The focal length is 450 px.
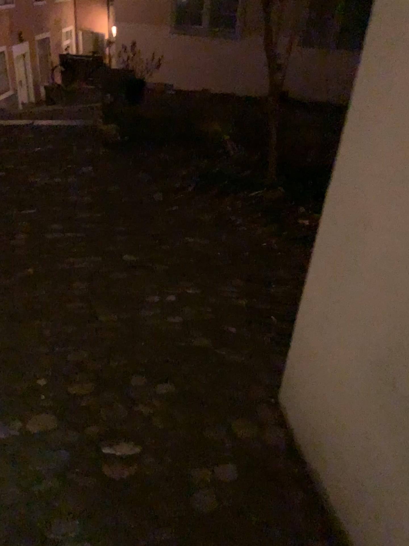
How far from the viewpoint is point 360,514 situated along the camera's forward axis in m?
1.15

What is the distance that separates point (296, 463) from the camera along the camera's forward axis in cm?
151

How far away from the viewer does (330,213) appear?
48.9 inches

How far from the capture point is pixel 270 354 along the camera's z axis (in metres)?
2.05

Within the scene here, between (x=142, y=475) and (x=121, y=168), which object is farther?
(x=121, y=168)

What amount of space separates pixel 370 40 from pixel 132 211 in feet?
8.61

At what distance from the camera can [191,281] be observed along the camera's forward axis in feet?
8.46

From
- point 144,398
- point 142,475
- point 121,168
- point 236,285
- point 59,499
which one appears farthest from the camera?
point 121,168

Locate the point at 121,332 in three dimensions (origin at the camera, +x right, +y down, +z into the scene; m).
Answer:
(-0.38, 0.30, 2.08)

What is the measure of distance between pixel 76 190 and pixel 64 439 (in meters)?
2.70

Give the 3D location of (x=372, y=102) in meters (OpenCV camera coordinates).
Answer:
(0.39, -0.38, 1.04)

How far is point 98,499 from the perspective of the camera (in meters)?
1.34

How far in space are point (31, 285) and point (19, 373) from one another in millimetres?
703

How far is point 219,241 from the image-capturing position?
124 inches

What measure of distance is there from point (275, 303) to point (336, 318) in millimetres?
1209

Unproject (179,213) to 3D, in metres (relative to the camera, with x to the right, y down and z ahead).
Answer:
(-0.19, -0.42, 3.55)

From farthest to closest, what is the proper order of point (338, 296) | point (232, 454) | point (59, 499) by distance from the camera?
1. point (232, 454)
2. point (59, 499)
3. point (338, 296)

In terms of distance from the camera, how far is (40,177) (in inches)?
161

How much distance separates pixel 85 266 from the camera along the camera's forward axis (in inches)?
103

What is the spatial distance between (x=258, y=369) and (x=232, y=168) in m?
2.91

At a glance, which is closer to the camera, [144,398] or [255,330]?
[144,398]

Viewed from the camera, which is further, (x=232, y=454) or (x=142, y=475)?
(x=232, y=454)

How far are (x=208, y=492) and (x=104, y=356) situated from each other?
76cm
